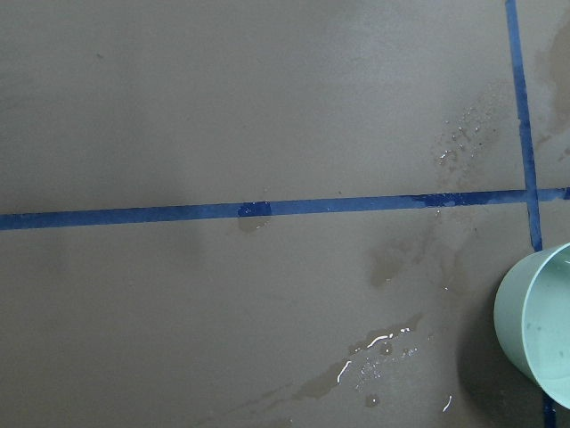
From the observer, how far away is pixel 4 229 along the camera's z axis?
263 mm

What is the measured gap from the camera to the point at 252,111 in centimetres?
29.4

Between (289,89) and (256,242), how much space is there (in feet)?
0.371

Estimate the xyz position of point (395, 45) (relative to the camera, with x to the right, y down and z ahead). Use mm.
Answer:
(84, -130, 316)

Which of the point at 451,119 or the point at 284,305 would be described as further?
the point at 451,119

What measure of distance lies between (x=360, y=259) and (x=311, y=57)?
152 mm

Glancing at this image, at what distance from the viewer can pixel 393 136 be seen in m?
0.311

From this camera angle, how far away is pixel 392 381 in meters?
0.299

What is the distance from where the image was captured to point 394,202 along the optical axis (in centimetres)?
30.8

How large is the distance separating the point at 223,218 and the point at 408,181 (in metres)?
0.140

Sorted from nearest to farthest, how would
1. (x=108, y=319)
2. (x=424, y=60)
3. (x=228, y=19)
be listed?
(x=108, y=319) < (x=228, y=19) < (x=424, y=60)

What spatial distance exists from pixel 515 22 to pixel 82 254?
0.373 meters

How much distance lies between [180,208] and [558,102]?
312mm

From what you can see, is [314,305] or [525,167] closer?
[314,305]

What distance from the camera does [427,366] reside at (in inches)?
11.98

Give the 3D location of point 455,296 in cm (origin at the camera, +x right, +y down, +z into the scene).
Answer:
(12.8, 6.0, 31.1)

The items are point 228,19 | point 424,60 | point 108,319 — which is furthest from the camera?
point 424,60

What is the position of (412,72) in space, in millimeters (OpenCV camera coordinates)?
(97, -110, 317)

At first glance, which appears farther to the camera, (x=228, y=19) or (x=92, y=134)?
(x=228, y=19)

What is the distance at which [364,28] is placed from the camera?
1.025ft

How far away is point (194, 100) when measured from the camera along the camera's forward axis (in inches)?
11.34

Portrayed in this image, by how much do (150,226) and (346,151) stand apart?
5.81 inches

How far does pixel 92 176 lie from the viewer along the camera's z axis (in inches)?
10.78
